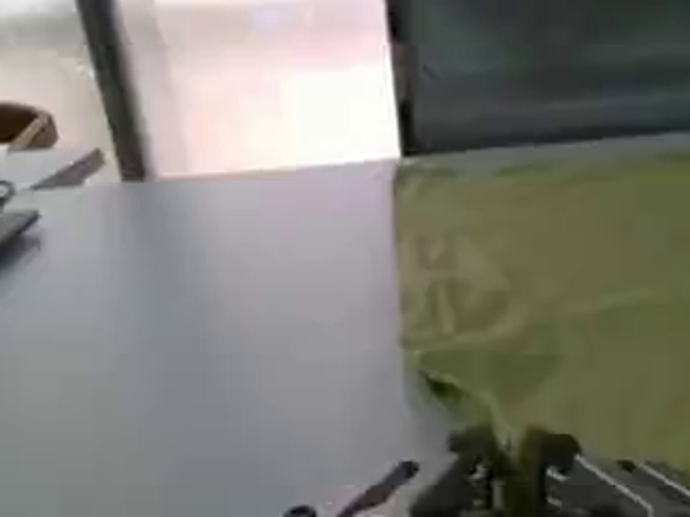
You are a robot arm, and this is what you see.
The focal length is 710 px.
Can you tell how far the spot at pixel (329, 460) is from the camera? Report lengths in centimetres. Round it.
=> 25
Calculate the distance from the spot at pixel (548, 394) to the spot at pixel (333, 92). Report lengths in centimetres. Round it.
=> 157
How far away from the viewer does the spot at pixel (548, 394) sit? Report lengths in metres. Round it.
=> 0.26
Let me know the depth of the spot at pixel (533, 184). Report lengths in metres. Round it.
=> 0.53
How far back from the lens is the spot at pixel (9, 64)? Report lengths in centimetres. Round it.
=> 185
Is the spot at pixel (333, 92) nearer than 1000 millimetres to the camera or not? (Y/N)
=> N
